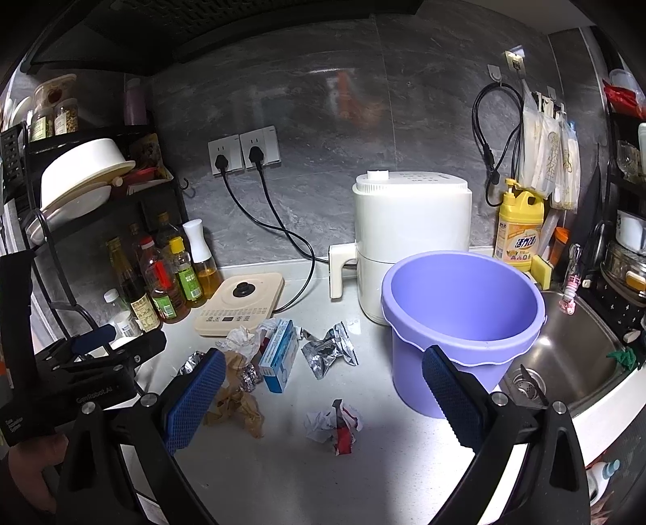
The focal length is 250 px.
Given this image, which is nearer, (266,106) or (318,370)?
(318,370)

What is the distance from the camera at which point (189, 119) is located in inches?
18.23

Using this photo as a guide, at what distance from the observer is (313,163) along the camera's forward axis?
0.520m

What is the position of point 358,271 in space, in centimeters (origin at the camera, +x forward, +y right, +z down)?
(46.5, 6.8, -1.1)

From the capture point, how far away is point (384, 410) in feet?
0.977

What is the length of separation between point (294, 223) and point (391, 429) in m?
0.489

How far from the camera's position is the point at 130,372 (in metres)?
0.107

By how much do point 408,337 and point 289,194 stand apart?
45.4 centimetres

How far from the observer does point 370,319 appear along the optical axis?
1.557 feet

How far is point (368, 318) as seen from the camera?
1.581 feet

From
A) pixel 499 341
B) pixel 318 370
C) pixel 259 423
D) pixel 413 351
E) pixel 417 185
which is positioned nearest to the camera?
pixel 499 341

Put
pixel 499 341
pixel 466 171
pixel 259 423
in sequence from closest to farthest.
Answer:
pixel 499 341 < pixel 259 423 < pixel 466 171

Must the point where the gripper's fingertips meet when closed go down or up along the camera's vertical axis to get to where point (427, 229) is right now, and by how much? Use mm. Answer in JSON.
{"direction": "up", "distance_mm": 106}

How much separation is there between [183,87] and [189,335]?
2.046 feet

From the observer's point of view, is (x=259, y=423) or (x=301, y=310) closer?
(x=259, y=423)

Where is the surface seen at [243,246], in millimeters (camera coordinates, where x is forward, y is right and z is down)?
(631, -210, -81)

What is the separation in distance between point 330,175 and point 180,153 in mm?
395

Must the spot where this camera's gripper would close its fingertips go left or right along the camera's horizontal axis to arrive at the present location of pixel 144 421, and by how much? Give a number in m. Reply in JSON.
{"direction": "left", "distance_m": 0.057}

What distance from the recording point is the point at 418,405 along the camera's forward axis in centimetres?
27.1

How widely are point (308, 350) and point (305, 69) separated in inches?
22.90

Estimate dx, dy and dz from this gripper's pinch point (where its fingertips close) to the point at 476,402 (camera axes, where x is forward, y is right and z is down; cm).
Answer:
(-6.6, 5.0, 0.5)

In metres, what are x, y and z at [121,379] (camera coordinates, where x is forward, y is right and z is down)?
(0.095, -0.112, 0.057)

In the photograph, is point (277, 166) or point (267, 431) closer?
point (267, 431)

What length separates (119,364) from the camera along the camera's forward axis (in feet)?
0.353

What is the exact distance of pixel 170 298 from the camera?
1.684 feet

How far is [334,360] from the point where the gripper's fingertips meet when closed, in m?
0.285

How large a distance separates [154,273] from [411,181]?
22.08 inches
